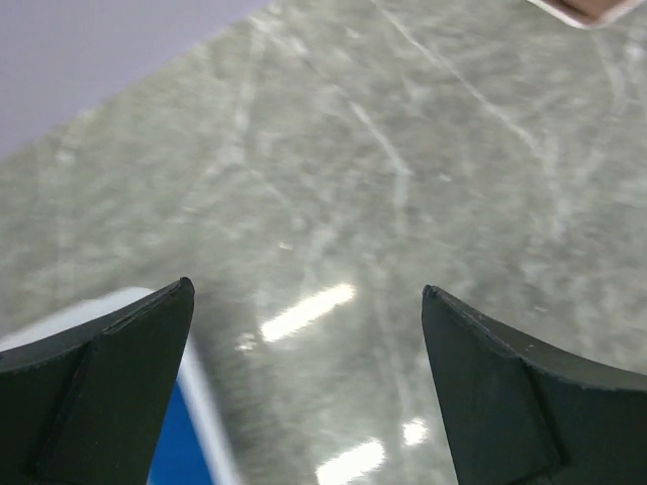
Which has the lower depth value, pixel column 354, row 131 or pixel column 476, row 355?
Pixel column 476, row 355
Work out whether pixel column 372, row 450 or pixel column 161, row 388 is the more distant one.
Pixel column 372, row 450
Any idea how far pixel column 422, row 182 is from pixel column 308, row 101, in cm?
15.5 cm
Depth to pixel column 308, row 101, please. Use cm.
44.1 cm
